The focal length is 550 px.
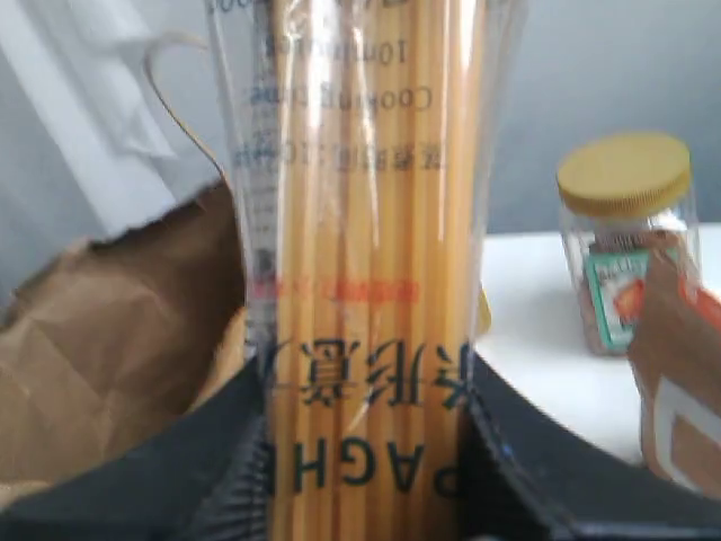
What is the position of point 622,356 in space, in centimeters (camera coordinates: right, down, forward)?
(24.5, 10.1, 52.1)

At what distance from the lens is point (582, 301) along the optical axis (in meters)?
0.503

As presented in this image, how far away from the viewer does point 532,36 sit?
79.7 cm

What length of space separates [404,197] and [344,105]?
0.055ft

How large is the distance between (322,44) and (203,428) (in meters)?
0.057

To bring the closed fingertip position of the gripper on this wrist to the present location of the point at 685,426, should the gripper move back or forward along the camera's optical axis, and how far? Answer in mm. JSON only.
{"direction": "forward", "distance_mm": 217}

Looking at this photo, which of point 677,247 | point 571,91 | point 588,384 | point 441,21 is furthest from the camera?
point 571,91

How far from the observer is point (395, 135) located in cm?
8.4

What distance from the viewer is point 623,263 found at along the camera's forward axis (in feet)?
1.464

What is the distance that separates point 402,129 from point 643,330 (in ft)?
1.107

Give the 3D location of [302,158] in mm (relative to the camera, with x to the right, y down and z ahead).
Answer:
(-8, -13, 82)

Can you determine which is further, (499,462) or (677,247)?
(677,247)

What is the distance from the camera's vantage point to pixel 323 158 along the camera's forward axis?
0.083m

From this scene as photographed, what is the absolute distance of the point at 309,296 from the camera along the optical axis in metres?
0.083

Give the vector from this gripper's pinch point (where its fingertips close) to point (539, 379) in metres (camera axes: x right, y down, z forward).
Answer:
(0.171, 0.092, 0.415)

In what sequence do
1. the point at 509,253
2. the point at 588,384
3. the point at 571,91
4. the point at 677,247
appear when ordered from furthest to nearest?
the point at 571,91 > the point at 509,253 > the point at 588,384 > the point at 677,247

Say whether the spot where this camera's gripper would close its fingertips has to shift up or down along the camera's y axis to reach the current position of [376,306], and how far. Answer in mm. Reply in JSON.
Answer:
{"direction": "up", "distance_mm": 25}

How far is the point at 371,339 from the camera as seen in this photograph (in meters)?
0.083

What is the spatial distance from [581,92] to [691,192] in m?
0.431

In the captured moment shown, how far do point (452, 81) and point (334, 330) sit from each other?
0.135 feet

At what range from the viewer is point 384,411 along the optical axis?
0.265ft

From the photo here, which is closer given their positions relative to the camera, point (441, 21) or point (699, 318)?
point (441, 21)

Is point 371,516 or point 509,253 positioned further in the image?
point 509,253

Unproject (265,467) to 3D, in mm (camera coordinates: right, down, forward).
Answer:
(-11, 26, 66)

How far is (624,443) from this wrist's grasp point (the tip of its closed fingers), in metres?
0.415

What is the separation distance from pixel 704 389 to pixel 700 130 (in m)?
0.614

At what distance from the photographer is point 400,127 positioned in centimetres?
8.4
